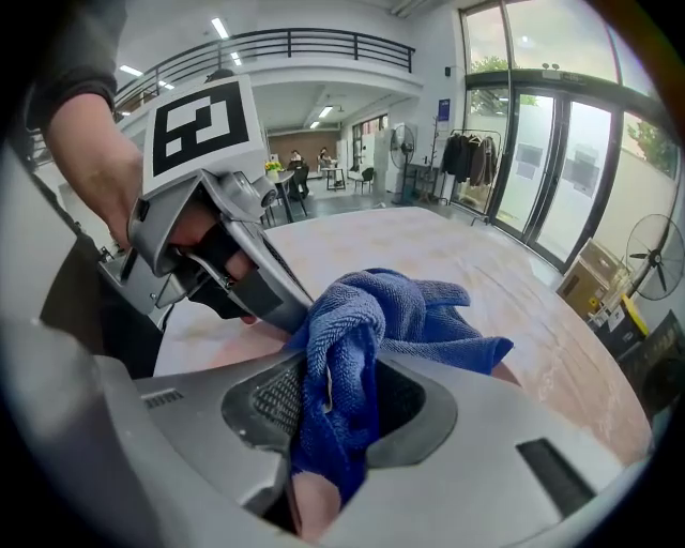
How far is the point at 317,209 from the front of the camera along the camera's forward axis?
9.726 ft

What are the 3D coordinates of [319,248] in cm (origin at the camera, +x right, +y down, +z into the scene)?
(-3.8, -3.7, 27.3)

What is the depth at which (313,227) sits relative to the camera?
1.103ft

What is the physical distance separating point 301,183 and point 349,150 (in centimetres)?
299.1

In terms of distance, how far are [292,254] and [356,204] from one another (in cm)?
312.6

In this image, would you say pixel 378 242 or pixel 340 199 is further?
pixel 340 199

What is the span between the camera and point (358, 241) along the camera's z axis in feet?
0.947

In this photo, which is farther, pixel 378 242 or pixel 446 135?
pixel 446 135

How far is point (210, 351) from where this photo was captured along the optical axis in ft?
0.429

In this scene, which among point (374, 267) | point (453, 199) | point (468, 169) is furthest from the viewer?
point (453, 199)

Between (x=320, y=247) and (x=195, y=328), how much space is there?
0.219m

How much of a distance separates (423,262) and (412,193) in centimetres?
381.7

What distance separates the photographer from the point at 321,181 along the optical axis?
5042 mm

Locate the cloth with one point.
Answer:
[359, 332]

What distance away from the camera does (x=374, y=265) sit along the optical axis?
0.773 feet

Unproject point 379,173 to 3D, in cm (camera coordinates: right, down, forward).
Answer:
(105.8, -272.0, 411.0)

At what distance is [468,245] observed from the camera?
0.279 meters

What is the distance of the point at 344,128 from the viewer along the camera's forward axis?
14.324 ft
